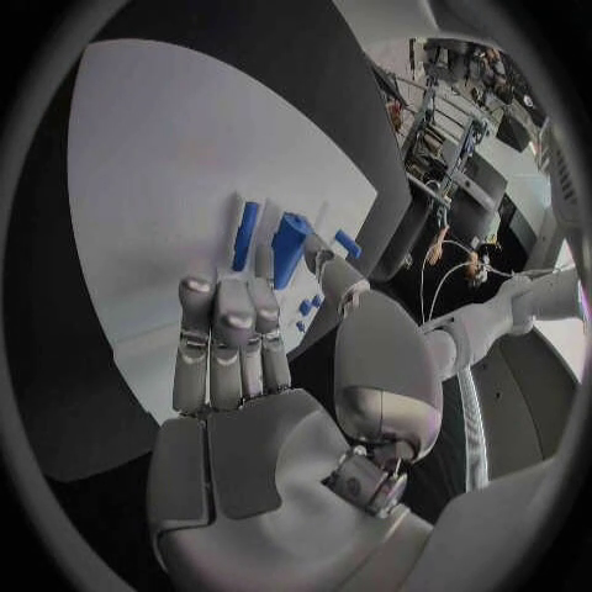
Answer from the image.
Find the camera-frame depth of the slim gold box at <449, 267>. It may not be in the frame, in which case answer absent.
absent
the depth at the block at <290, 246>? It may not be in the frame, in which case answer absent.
5.5 in
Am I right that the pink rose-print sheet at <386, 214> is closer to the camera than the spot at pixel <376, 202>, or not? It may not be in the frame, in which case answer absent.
absent
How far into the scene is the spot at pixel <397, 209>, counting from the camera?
17.0 in
